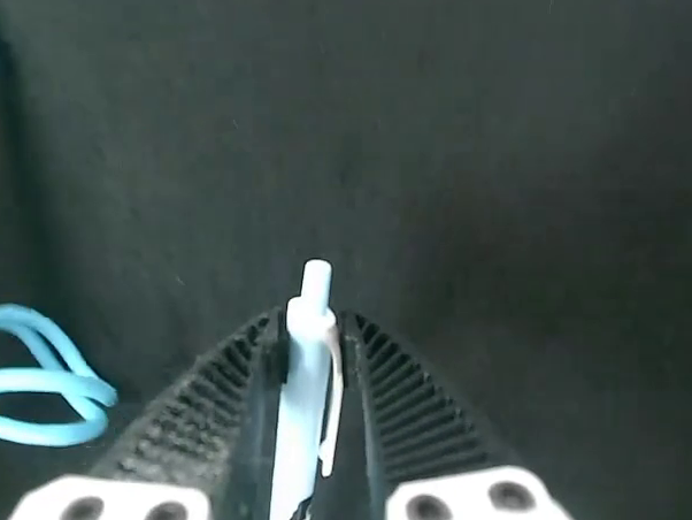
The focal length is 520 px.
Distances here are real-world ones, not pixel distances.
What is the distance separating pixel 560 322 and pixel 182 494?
152mm

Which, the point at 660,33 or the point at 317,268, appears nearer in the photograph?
the point at 317,268

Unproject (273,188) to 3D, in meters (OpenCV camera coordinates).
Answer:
(-0.029, -0.028, 0.204)

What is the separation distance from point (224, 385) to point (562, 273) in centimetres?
13.8

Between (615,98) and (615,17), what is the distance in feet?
0.12

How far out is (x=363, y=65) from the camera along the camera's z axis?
0.21 m

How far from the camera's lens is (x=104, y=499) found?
0.244ft

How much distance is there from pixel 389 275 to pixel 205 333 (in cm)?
7.2

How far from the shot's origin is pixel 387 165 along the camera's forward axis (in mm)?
203

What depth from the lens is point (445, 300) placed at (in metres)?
0.19

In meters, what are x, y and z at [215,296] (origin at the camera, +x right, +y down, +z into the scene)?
(-0.050, 0.014, 0.198)

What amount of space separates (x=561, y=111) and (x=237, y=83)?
0.427 ft

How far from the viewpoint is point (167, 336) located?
19.7 cm

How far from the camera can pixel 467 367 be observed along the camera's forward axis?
187 millimetres

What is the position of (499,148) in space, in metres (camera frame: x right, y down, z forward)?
(0.060, -0.043, 0.201)

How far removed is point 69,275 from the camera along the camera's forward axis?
203 mm

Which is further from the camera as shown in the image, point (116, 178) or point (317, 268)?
point (116, 178)

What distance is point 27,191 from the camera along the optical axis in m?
0.21

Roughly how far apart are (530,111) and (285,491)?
16.3 centimetres

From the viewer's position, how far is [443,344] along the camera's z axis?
18.9cm

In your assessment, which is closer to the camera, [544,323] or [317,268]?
[317,268]
